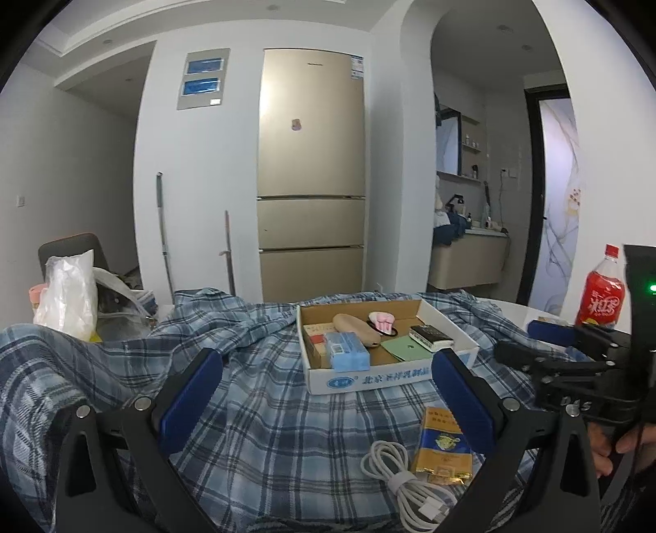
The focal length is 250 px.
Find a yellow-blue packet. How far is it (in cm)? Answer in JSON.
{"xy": [443, 447], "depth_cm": 17.5}
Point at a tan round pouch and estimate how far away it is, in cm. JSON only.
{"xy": [354, 328], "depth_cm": 35.9}
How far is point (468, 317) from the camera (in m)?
0.434
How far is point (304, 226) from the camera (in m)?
1.188
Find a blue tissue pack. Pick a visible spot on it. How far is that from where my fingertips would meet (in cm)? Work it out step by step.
Where the fingertips would meet: at (327, 342), depth ≈ 13.1 cm
Blue tissue pack: at (347, 350), depth ≈ 27.5 cm
Ahead = object depth - fingertip depth = 27.5 - 13.1 = 14.4 cm
Right of the fingertips ≈ 2.1 cm
Down from the fingertips ≈ 4.8 cm
Total distance = sqrt(ahead^2 + right^2 + down^2) = sqrt(14.4^2 + 2.1^2 + 4.8^2) = 15.3 cm
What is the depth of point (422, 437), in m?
0.190
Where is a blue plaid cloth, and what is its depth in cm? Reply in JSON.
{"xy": [262, 410], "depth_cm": 23.7}
